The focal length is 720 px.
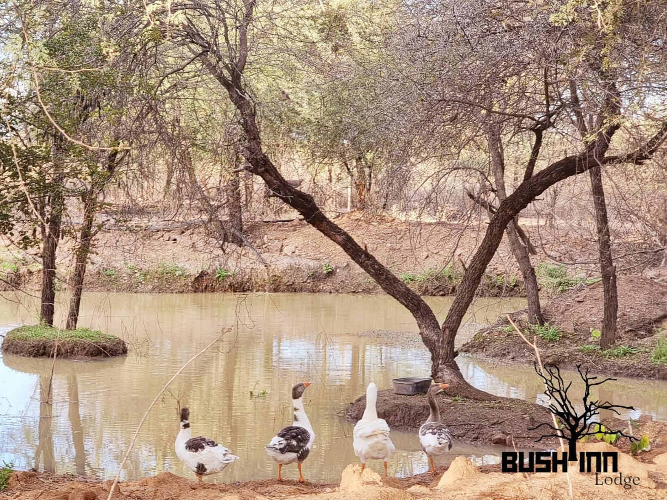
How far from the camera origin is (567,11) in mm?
6594

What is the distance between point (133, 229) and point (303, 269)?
1548 centimetres

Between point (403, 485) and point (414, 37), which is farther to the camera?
point (414, 37)

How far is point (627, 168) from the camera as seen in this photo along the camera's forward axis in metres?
10.5

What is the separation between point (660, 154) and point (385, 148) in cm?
395

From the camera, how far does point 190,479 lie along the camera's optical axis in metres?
7.14

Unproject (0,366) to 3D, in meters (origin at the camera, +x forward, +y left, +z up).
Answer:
(12.69, 5.86, -2.06)

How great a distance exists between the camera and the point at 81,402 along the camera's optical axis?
410 inches

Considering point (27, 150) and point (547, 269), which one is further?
point (547, 269)

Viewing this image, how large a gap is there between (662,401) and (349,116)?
384 inches

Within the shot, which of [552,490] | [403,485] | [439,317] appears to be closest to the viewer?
[552,490]

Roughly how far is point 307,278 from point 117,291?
21.2 ft

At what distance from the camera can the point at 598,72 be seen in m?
8.06

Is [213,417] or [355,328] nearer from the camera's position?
[213,417]

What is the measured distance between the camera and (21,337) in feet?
44.5

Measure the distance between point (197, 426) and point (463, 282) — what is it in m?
4.17

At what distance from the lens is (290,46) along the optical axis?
1164 cm

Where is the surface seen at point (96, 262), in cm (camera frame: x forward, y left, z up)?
(2475, 814, -42)

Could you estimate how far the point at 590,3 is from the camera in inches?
281

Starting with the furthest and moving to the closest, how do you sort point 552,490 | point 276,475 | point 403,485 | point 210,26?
point 210,26, point 276,475, point 403,485, point 552,490

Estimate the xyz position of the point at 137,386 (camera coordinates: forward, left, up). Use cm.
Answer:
(1129, 308, -215)

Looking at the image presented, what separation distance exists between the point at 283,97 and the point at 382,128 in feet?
30.4

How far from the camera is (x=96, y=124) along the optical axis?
10.5m
